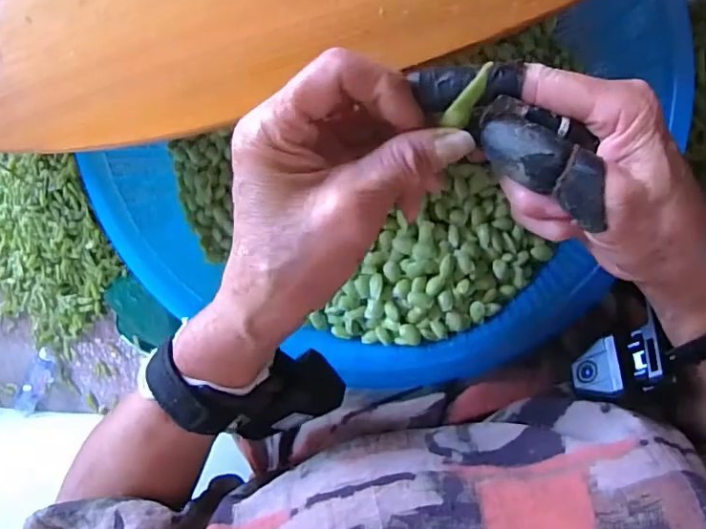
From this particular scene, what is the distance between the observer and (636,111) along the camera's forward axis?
0.695 feet

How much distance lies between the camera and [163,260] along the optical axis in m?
0.389

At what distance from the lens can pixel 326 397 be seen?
0.315m

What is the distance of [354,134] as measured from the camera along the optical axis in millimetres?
275

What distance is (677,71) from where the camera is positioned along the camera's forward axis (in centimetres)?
29.2

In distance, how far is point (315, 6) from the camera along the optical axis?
26.7 centimetres

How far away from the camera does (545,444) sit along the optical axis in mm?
282

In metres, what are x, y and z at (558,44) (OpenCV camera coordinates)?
(0.164, -0.169, 0.418)

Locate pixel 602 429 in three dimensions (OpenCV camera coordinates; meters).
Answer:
(0.127, 0.089, 0.276)

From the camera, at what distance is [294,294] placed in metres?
0.241

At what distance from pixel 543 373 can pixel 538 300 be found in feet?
0.151

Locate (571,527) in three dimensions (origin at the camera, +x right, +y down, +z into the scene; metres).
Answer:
(0.102, 0.128, 0.245)

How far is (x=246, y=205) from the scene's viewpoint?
235 millimetres
